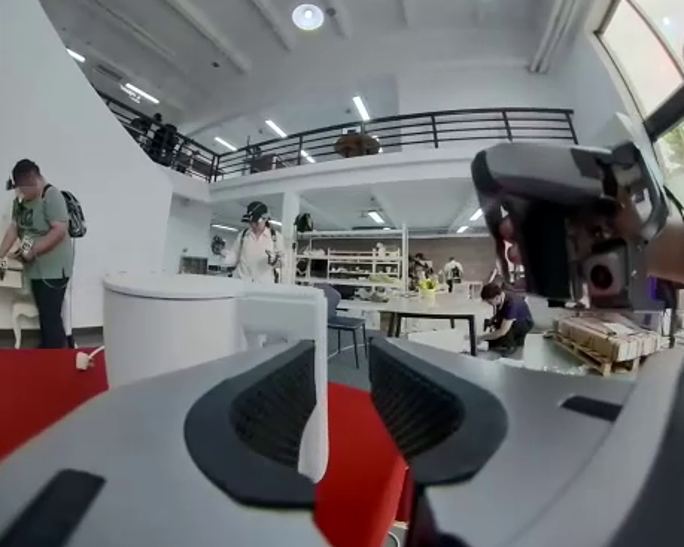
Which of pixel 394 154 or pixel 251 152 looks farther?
pixel 251 152

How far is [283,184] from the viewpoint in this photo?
148.15 inches

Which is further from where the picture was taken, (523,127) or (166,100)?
(166,100)

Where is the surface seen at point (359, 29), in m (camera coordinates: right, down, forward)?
(0.328, -4.577, 2.748)

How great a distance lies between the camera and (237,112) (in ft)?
13.665

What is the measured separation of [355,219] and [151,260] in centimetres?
434.3

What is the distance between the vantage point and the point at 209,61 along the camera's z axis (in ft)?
10.068

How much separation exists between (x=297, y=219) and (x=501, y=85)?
455.5cm

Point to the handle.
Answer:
(318, 438)

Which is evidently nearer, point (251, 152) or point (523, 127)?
point (523, 127)

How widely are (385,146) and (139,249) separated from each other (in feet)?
12.936

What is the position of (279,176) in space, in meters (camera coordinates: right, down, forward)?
(-1.154, -1.739, 3.753)

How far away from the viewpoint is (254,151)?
447.0cm

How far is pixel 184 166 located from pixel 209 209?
4.131 ft

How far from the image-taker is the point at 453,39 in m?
2.529

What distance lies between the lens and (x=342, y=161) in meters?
3.381

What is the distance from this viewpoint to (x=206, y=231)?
194.77 inches

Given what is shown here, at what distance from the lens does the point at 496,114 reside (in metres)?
2.729
